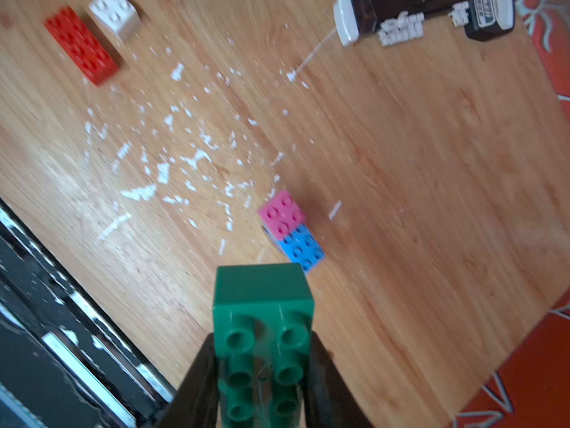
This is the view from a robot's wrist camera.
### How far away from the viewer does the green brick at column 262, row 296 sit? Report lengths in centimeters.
It's 7.6 centimeters away.

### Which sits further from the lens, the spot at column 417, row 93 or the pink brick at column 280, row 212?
Looks like the spot at column 417, row 93.

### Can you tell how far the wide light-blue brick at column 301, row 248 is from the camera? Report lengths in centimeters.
About 23.9 centimeters.

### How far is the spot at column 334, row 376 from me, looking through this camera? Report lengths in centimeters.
Its depth is about 7.3 centimeters.

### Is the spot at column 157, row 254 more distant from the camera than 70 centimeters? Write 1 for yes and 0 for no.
0

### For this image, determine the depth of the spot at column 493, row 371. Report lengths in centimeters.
Roughly 43.6 centimeters from the viewpoint.

